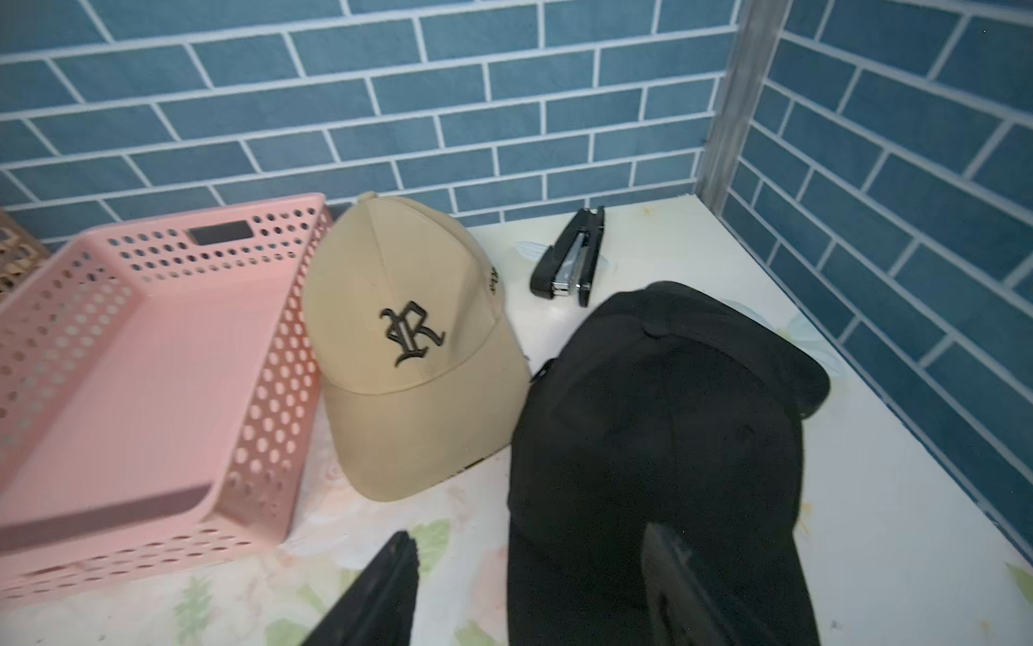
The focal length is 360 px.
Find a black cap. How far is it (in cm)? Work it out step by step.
Position in the image: (660, 418)
Edges: (511, 462), (803, 465)
Span in the image = sqrt((803 - 511)^2 + (465 - 462)^2) = 292 px
Real span ≈ 15.9 cm
Distance = focal length * real span / span in the image = 360 * 15.9 / 292 = 19.6 cm
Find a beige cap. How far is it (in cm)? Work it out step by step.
Position in the image: (407, 335)
Edges: (365, 195), (452, 474)
Span in the image = sqrt((452 - 365)^2 + (474 - 195)^2) = 292 px
Real span ≈ 22.4 cm
Distance = focal length * real span / span in the image = 360 * 22.4 / 292 = 27.6 cm
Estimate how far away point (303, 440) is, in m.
0.29
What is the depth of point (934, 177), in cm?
28.0
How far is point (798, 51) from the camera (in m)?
0.38
